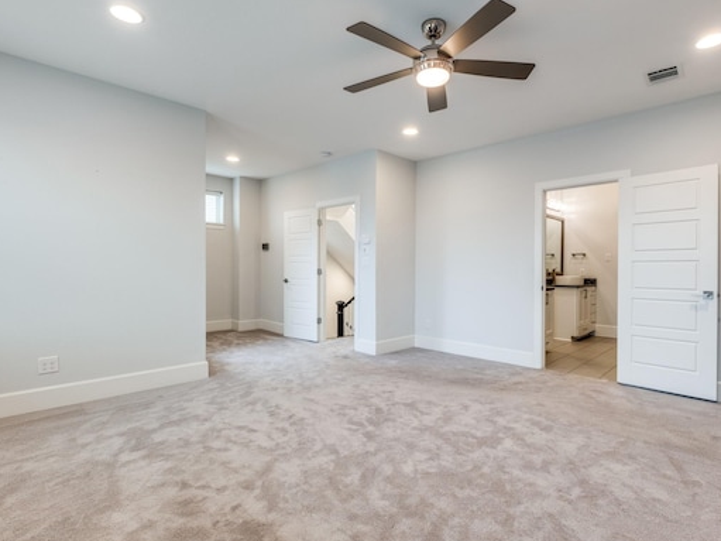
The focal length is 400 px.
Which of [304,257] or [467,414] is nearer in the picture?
[467,414]

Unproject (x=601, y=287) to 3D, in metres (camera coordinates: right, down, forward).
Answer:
(4.33, 0.31, 6.92)

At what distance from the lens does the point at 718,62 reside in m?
2.94

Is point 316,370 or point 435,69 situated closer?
point 435,69

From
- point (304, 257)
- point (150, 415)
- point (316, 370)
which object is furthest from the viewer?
point (304, 257)

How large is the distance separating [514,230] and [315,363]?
2.91 meters

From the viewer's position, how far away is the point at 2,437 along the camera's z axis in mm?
2770

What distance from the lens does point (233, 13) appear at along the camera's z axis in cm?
255

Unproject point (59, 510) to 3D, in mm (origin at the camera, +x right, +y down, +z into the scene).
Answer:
(-1441, 1155, 1944)

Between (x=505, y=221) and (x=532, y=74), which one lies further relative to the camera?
(x=505, y=221)

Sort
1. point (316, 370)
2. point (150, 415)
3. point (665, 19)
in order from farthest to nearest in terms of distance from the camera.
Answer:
point (316, 370) → point (150, 415) → point (665, 19)

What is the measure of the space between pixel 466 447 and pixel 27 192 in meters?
3.82

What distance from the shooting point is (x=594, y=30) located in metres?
2.59

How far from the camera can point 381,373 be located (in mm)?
4352

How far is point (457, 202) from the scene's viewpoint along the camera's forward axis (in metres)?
5.35

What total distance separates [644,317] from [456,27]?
3.18 metres

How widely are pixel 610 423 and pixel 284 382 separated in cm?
290

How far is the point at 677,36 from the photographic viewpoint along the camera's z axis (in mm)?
2614

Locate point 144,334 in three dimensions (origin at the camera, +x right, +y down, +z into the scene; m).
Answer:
(-2.02, 0.60, 3.80)

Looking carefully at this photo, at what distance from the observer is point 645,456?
2.40 metres

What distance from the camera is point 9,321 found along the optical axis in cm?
315

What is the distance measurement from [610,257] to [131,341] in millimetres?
7213

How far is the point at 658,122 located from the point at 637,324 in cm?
197
